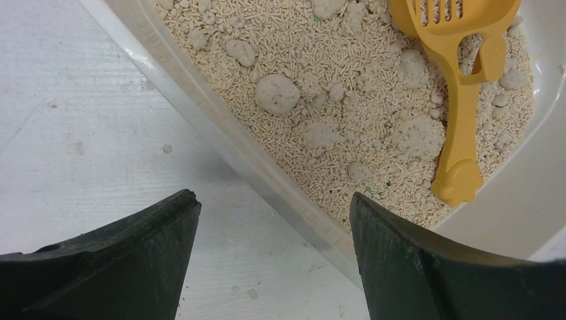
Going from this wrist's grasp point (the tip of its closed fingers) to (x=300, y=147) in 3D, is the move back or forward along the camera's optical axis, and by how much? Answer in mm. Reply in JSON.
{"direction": "forward", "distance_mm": 63}

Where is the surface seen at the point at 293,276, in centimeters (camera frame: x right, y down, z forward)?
(1.1, 10.1, 25.7)

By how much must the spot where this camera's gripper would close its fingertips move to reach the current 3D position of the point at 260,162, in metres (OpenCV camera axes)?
(-0.010, -0.018, 0.058)

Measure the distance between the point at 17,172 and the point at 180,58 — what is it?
0.136 metres

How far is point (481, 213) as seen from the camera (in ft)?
0.836

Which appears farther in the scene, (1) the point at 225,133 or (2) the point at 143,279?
(1) the point at 225,133

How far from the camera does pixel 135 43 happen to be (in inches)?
4.86

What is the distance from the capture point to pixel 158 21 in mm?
188

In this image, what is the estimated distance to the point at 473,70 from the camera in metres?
0.196

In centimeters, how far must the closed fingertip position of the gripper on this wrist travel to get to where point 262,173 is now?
1.3

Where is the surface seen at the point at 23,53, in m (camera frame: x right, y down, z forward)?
(-0.163, -0.070, 0.181)

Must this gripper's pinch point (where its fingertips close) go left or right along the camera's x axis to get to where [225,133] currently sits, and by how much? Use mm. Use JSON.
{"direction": "left", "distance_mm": 23}

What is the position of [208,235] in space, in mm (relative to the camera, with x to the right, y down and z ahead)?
(-59, 58, 232)

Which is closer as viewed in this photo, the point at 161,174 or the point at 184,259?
the point at 184,259

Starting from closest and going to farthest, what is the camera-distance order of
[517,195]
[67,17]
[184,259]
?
[184,259]
[67,17]
[517,195]

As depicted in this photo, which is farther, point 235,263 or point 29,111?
point 235,263

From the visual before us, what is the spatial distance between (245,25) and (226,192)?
0.400 feet

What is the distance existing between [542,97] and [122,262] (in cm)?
35.4

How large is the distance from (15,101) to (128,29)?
12.6cm

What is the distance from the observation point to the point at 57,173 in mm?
199

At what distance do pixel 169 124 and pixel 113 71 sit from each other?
0.049 meters

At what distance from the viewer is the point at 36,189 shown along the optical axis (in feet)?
0.653

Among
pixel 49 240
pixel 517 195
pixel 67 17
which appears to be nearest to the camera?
pixel 67 17

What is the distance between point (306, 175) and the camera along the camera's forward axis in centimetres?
21.8

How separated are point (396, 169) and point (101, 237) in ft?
0.697

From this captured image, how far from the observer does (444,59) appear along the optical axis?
0.639ft

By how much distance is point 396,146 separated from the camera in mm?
224
